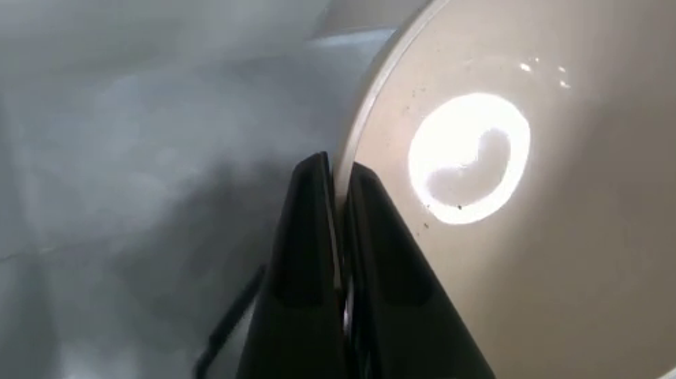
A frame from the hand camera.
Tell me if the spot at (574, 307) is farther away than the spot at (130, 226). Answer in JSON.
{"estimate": false}
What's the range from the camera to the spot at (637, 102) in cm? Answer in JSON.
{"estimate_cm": 15.9}
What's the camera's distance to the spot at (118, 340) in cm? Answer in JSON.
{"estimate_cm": 66.1}
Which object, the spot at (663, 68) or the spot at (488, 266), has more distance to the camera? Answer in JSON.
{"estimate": "spot at (488, 266)"}
